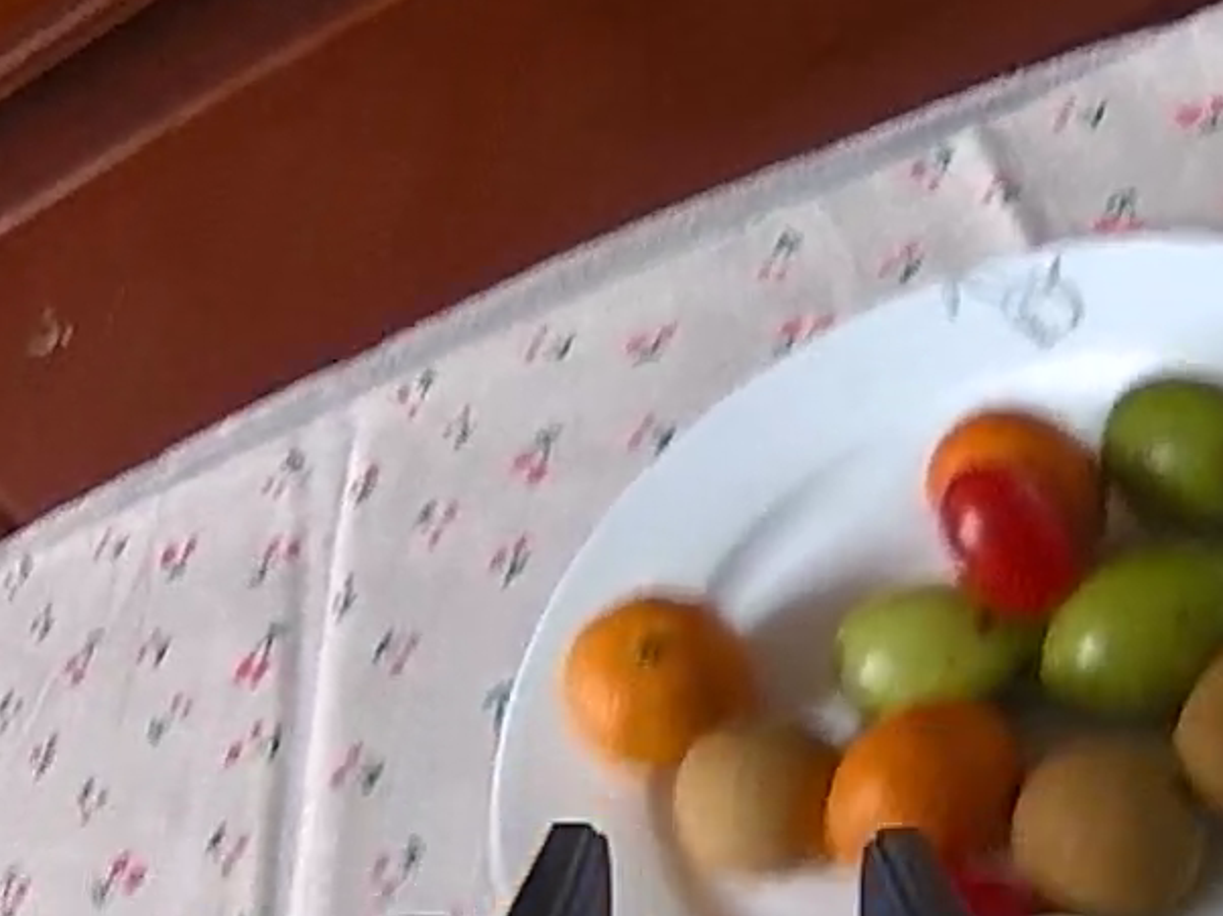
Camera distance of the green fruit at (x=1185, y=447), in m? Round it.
0.25 meters.
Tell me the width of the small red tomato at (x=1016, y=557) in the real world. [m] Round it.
0.03 meters.
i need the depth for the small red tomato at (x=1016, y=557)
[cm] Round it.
24 centimeters.
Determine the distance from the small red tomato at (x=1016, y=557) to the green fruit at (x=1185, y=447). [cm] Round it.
4 centimeters.
